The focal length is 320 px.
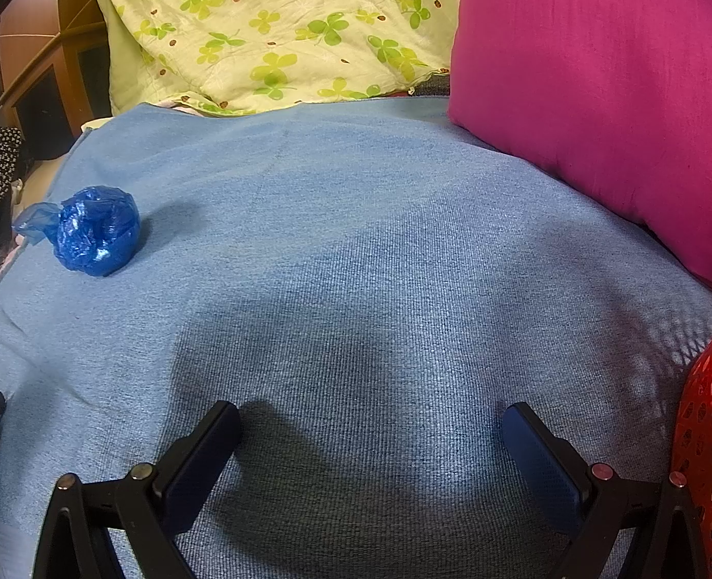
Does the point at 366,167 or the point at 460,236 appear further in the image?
the point at 366,167

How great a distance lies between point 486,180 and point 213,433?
227 mm

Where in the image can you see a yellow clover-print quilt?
(271, 26)

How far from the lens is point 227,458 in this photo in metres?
0.088

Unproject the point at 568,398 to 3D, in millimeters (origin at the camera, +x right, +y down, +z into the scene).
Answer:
(86, 43, 101)

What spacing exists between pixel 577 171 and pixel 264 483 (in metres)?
0.270

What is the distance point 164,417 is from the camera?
4.15 inches

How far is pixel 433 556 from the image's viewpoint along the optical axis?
0.069m

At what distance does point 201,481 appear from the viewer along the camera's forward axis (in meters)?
0.070

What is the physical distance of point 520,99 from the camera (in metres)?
0.193

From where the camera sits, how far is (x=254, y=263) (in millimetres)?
167

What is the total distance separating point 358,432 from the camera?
0.332ft

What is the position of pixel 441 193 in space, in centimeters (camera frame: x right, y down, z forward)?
(5.7, -6.6, 20.3)

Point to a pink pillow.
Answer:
(620, 77)

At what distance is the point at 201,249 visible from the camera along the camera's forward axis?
0.596 ft

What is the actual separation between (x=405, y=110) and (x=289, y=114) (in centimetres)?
17.2

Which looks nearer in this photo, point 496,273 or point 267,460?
point 267,460

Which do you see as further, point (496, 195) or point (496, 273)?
point (496, 195)

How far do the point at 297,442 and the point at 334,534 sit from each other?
0.035 m
